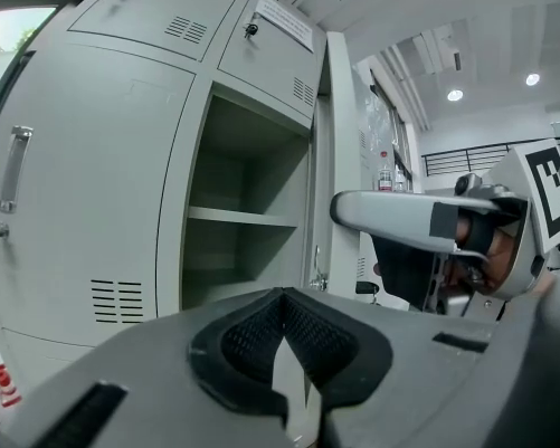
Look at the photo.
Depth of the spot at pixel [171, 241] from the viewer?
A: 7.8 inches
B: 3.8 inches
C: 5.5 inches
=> A
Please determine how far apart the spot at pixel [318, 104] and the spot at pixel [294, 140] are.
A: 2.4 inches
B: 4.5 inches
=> B
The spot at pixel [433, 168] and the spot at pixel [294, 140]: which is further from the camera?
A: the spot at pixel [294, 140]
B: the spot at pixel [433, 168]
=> B
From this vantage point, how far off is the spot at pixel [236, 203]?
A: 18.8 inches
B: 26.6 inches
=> B
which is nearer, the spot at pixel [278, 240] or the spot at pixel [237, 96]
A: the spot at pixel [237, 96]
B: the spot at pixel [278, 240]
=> A
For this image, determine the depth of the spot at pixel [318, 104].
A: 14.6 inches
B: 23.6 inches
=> A
